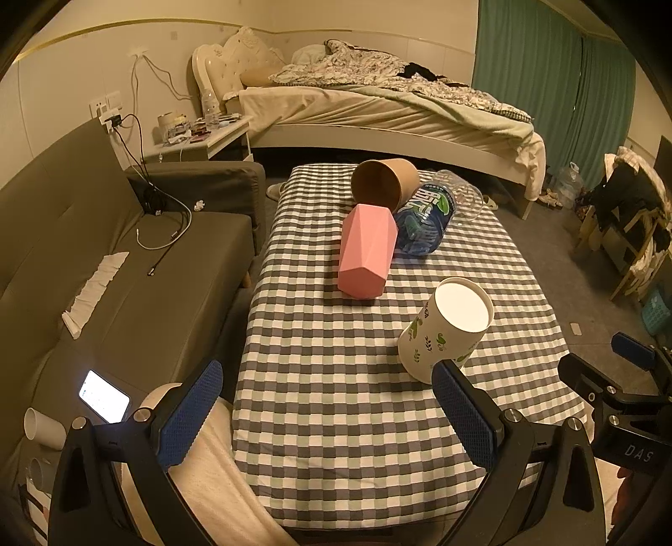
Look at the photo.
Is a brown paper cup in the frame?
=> Yes.
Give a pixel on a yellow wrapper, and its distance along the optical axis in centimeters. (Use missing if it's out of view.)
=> missing
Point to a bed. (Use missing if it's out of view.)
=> (378, 104)
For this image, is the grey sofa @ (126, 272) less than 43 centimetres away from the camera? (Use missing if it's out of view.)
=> No.
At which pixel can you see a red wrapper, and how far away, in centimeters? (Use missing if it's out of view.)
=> missing
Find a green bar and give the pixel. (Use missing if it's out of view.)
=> missing
